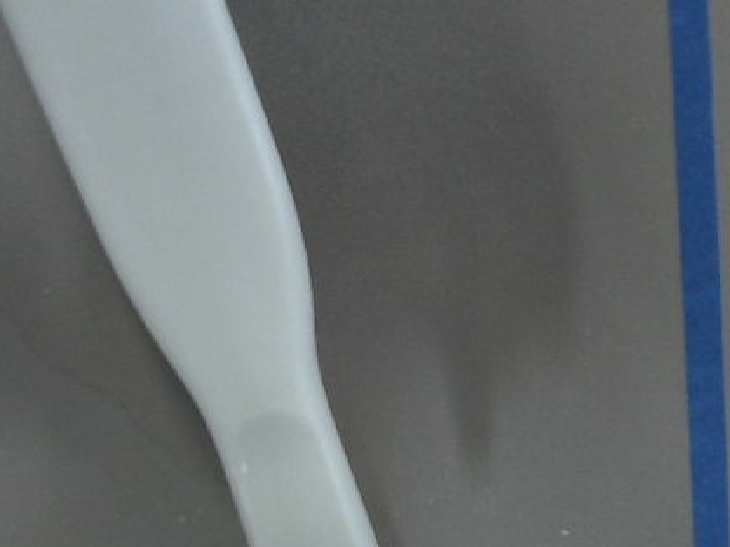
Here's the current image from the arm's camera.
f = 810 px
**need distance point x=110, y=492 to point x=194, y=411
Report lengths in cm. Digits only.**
3.2

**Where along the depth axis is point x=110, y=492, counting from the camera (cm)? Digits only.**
21.0

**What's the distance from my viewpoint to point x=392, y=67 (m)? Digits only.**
0.204

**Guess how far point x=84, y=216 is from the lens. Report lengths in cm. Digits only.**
20.1

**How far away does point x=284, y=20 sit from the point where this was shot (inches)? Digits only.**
7.9

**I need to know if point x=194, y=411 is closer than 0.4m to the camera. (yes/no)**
yes

